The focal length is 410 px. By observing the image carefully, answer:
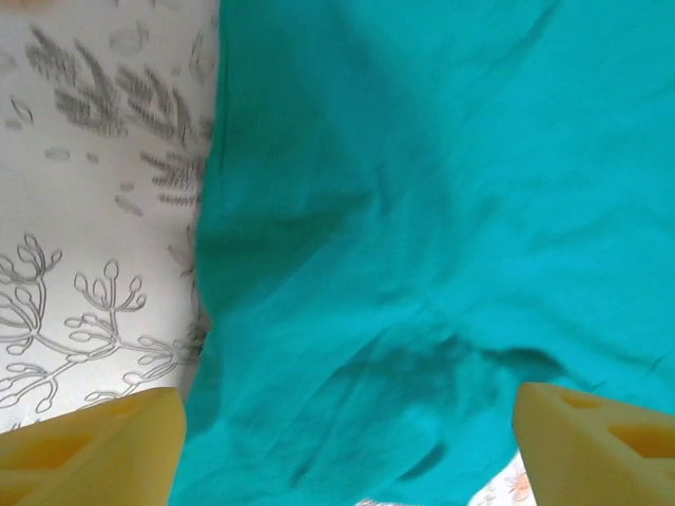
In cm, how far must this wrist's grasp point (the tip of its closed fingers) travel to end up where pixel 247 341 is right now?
5.4

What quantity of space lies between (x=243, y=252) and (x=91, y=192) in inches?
1.99

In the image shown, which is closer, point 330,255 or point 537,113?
point 330,255

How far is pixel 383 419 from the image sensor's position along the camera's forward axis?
0.497ft

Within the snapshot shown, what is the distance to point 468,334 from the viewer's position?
7.52 inches

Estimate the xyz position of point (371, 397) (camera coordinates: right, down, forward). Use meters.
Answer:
(0.011, 0.054, 0.153)

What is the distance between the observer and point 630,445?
0.07m

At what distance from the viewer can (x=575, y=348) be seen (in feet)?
0.75

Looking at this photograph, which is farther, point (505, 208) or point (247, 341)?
point (505, 208)

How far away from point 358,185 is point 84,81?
95mm

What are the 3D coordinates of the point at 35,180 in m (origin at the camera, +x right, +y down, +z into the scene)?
(-0.091, -0.022, 0.121)

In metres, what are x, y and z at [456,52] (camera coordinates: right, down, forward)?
(0.049, -0.086, 0.174)

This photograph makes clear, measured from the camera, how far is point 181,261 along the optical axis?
14.1 cm

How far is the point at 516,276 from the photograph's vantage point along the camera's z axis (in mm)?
201

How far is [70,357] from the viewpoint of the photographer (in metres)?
0.13

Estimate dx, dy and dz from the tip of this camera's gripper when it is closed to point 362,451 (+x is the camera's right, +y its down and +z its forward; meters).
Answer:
(0.006, 0.037, 0.053)

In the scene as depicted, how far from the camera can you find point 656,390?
0.27 meters

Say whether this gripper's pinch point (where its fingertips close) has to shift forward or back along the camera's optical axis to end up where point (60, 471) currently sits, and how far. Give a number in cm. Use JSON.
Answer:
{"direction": "back", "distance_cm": 3.4}

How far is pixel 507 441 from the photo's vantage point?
0.623 feet

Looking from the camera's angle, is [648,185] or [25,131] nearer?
[25,131]

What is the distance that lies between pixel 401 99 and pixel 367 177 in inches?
1.38

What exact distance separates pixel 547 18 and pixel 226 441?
22.8 centimetres

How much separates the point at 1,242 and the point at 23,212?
1.1 cm

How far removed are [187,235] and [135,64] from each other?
5.6 cm

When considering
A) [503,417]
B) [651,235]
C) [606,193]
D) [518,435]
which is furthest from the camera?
[651,235]

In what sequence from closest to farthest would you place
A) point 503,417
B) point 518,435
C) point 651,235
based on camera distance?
point 518,435, point 503,417, point 651,235

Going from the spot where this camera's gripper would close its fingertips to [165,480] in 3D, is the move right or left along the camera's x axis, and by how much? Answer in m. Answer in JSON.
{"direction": "left", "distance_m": 0.039}
